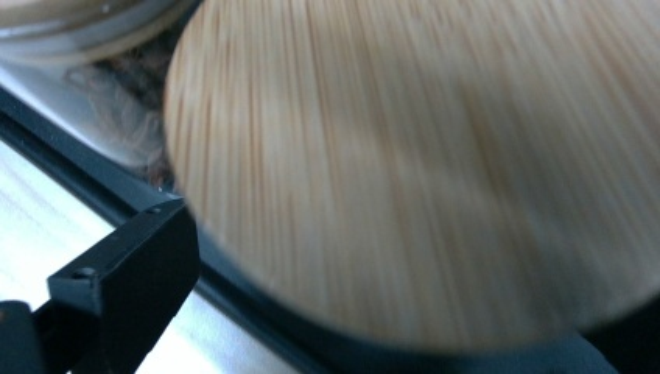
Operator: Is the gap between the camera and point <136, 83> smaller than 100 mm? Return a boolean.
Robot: true
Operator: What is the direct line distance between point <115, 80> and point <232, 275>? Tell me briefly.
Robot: Somewhere around 74 mm.
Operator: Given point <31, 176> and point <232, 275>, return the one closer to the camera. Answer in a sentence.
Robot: Point <232, 275> is closer.
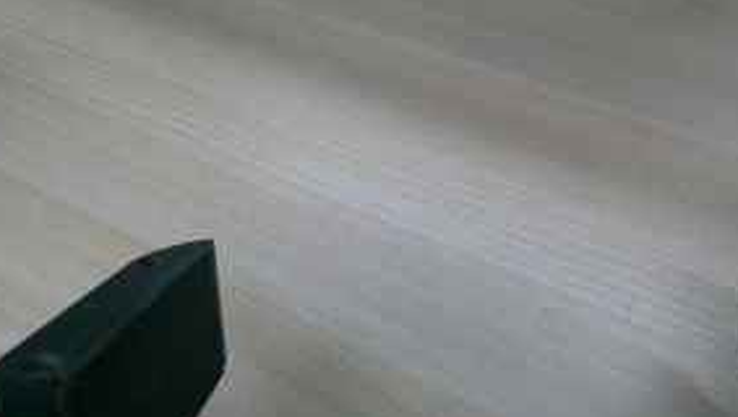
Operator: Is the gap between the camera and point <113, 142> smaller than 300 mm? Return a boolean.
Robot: true
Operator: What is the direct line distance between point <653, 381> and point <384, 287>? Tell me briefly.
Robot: Somewhere around 55 mm.
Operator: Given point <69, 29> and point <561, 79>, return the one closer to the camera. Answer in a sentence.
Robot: Point <561, 79> is closer.
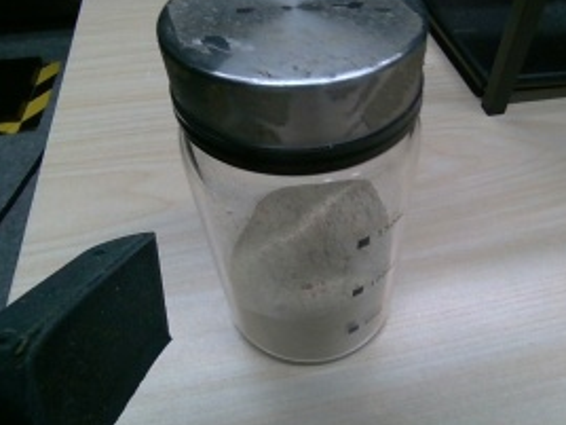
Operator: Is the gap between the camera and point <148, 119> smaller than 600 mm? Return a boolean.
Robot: true
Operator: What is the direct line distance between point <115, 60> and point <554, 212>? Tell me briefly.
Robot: Somewhere around 263 mm.
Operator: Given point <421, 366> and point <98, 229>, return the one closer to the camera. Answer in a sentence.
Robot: Point <421, 366> is closer.
